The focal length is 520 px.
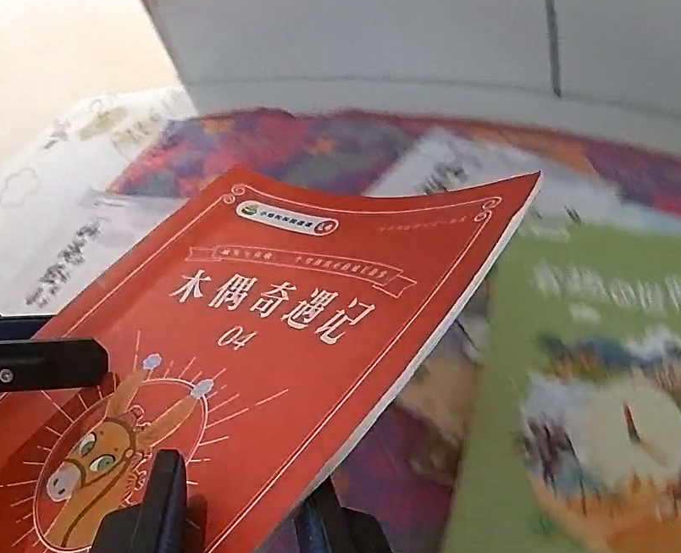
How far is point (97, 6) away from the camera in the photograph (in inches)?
61.59

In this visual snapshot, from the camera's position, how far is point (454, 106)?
0.489m

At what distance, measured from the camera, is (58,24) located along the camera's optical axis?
1453mm

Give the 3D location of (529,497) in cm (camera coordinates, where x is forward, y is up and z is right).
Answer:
(21.6, -9.7, 9.2)

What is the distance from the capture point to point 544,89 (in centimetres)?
47.8

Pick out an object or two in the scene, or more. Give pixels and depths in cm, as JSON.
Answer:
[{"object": "green book", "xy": [617, 403], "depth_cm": 23.2}]

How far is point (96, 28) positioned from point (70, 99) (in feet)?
0.967

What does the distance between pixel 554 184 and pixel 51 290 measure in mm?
388

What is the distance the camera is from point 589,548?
7.50 inches

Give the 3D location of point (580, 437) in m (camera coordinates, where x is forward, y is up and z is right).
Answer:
(0.226, -0.072, 0.119)

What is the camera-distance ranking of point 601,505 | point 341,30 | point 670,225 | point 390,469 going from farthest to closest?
point 341,30
point 670,225
point 390,469
point 601,505

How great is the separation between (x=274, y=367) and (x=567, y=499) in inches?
6.41

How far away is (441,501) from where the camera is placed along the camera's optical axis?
0.751 feet

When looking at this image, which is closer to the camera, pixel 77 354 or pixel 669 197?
pixel 77 354

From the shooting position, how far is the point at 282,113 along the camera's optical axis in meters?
0.533

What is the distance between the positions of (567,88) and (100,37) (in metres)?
1.695

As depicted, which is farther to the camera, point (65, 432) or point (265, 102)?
point (265, 102)

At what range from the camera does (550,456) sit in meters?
0.225
